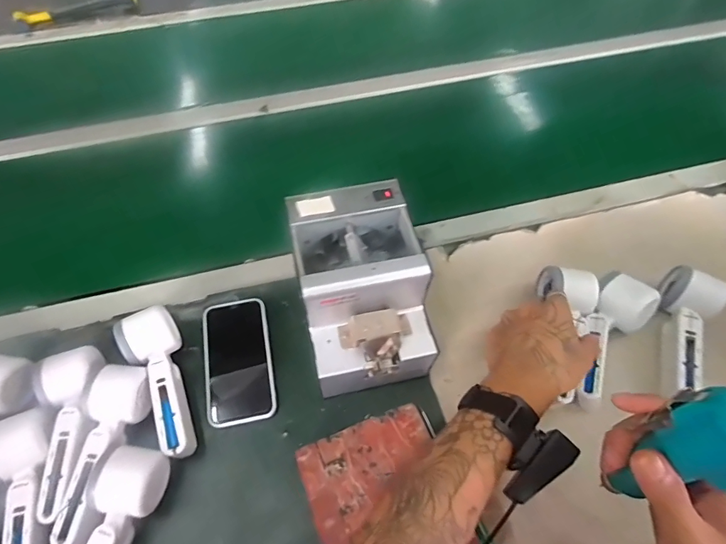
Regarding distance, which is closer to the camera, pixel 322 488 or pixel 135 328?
pixel 322 488

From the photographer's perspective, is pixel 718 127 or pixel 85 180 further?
pixel 85 180

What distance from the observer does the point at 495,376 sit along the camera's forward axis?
0.411m

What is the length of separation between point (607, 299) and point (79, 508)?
579 mm

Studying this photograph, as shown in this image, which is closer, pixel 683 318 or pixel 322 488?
pixel 322 488

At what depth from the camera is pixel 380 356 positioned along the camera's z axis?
42.8 centimetres

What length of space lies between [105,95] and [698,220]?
1498mm

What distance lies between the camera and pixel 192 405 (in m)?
0.466

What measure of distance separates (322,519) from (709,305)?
1.599ft

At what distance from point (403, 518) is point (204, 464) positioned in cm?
23.4

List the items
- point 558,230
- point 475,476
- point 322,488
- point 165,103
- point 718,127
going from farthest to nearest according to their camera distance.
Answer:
point 165,103, point 718,127, point 558,230, point 322,488, point 475,476

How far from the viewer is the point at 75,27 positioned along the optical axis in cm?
85.3

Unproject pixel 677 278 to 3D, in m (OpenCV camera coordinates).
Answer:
(0.373, 0.008, 0.524)

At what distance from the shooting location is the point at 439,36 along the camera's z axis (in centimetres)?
150.3

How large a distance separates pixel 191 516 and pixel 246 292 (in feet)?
0.803

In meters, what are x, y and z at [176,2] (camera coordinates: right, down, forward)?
(-0.446, -0.643, 1.008)

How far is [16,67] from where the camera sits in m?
1.071

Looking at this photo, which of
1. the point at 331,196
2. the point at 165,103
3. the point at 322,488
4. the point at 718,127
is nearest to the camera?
the point at 322,488

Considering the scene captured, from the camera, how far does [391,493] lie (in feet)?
1.108

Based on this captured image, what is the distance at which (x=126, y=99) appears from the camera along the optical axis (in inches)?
52.57

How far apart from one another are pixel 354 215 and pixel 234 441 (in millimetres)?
270

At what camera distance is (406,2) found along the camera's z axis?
146.7cm

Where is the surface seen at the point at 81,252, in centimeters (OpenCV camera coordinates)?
(-77.9, -5.4, 115.6)
